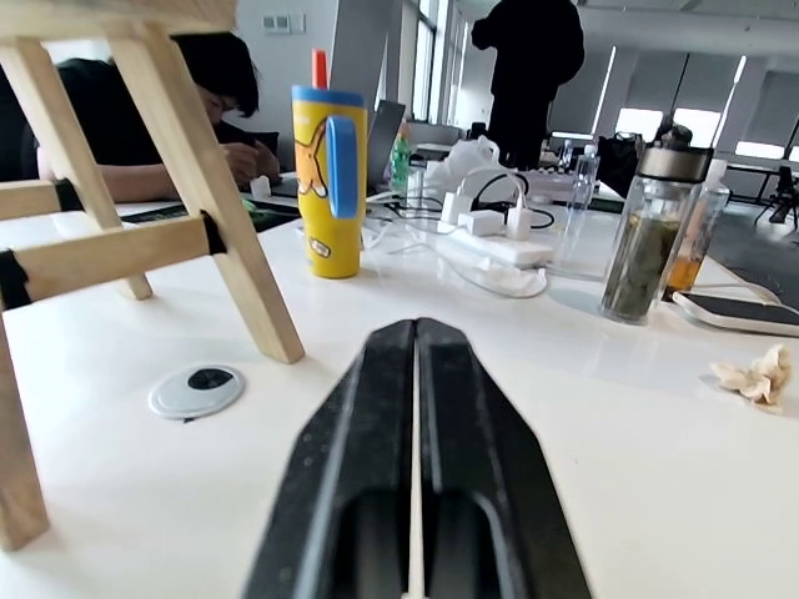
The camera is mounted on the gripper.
required jaw opening for the wooden bar @ (73, 265) ... 1.0 in
further back: the wooden bar @ (73, 265) or the leg @ (23, 517) ... the wooden bar
